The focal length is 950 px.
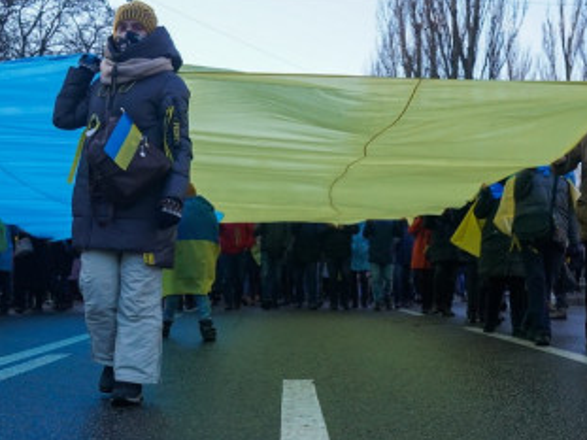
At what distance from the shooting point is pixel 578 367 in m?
6.56

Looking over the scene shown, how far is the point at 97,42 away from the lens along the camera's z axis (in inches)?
1377

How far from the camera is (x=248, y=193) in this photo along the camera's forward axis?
11.5m

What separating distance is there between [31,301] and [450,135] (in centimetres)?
1239

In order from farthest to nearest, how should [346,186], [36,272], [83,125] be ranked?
[36,272]
[346,186]
[83,125]

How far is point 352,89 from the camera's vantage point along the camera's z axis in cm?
753

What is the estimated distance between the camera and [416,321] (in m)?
13.3

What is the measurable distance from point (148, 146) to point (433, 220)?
10171 millimetres

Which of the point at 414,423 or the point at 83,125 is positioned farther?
the point at 83,125

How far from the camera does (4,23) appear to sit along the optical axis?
32.4 m

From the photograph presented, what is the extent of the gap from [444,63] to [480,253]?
2301 centimetres

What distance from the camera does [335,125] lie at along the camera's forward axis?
837 centimetres

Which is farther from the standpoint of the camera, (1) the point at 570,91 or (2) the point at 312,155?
(2) the point at 312,155

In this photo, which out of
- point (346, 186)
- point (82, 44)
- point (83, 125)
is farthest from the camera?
point (82, 44)

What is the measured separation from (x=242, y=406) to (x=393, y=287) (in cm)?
1529

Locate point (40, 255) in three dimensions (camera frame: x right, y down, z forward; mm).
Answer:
(-4875, 700, 18424)

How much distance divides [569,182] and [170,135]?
19.1ft

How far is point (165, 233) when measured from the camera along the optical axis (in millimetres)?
4996

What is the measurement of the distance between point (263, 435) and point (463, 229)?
8314 mm

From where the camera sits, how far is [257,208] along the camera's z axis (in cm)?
1278

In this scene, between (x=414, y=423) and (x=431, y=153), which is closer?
(x=414, y=423)

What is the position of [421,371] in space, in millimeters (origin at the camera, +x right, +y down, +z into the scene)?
(894, 1051, 6535)

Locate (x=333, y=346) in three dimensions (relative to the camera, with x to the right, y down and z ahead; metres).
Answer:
(0.37, 1.19, 8.86)
